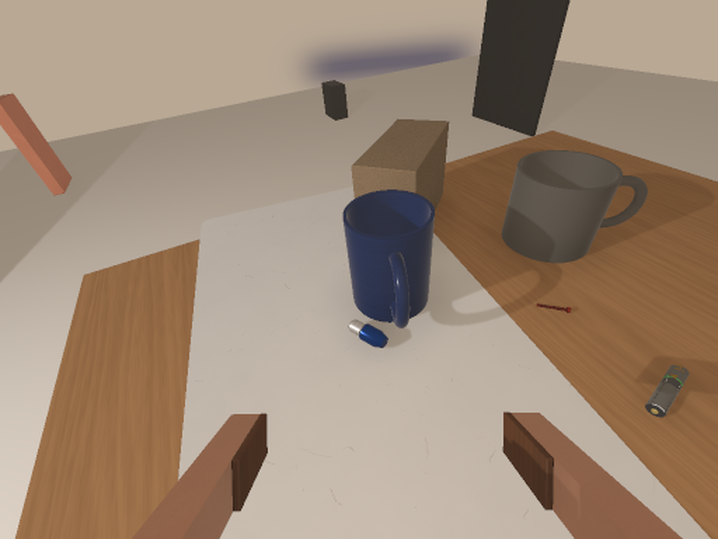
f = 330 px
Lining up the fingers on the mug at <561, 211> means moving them 174 mm right and 100 mm up.
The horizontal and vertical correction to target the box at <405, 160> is 36 mm right and 151 mm up.
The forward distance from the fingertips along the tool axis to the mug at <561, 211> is 192 mm.
